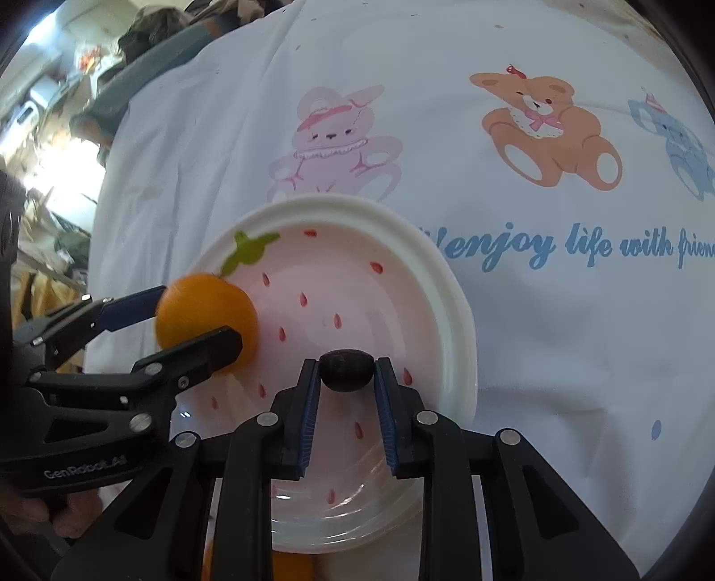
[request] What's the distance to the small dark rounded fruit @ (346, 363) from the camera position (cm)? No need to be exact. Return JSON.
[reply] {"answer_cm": 11}
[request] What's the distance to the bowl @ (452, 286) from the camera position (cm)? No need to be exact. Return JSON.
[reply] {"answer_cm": 11}
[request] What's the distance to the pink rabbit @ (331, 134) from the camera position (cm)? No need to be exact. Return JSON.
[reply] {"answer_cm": 19}
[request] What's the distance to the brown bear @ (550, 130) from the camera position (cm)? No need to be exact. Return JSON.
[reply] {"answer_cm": 12}
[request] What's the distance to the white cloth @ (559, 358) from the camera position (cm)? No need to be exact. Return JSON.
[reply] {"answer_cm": 9}
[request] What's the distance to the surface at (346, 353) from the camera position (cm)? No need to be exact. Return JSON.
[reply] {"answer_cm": 12}
